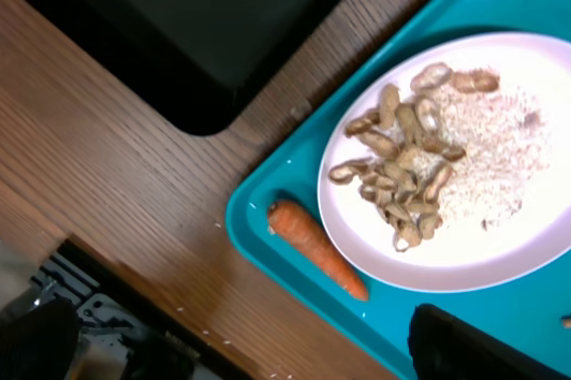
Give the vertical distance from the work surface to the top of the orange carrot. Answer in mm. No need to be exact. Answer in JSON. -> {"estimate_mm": 31}
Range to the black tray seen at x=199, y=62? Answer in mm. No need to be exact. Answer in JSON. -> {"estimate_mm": 233}
